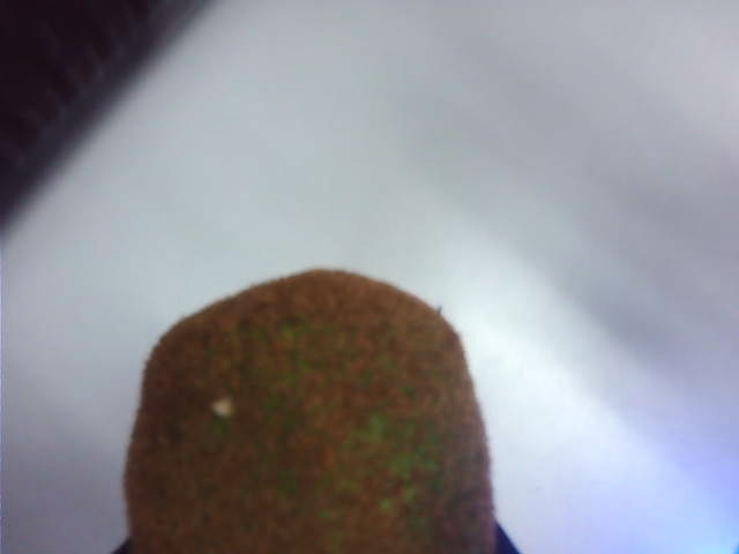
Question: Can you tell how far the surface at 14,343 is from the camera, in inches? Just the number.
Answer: 8.5

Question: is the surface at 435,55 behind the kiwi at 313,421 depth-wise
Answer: yes

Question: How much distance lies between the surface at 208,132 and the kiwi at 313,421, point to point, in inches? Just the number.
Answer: 8.6

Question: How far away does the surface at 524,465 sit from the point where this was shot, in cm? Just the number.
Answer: 22.7

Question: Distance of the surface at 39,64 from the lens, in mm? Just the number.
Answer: 209

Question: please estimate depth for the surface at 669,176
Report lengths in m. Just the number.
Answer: 0.268

